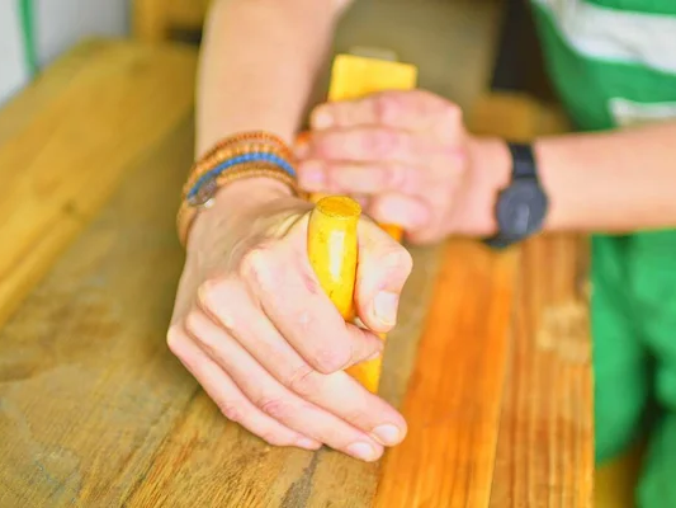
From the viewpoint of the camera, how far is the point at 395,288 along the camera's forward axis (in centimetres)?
48

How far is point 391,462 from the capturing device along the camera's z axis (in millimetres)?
529

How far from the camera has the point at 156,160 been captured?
0.82 metres

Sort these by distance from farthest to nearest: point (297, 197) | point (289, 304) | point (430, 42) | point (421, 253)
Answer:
point (430, 42) > point (421, 253) > point (297, 197) > point (289, 304)

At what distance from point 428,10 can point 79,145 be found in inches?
26.3

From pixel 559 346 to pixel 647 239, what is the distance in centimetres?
20

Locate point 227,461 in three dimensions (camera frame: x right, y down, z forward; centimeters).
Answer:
(-7, 13, 51)

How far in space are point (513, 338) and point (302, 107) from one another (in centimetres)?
28

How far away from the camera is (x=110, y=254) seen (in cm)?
68

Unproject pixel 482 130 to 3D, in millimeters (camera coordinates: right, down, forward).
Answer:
(174, -149, 946)

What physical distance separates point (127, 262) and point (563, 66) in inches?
19.9

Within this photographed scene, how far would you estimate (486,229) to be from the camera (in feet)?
2.40

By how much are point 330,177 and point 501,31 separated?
2.52 ft

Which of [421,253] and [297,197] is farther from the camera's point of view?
[421,253]

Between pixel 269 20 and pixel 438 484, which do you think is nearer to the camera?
pixel 438 484

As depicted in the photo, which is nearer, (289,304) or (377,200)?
(289,304)

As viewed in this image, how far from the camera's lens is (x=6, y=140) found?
79cm

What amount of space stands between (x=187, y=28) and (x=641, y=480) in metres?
0.87

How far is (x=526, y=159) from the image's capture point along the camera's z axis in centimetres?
72

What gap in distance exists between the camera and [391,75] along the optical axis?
68 cm

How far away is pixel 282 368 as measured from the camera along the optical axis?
0.48 m

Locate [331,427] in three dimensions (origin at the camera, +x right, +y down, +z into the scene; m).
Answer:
(0.00, 0.11, 0.51)

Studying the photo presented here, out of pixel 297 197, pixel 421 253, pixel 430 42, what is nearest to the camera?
pixel 297 197
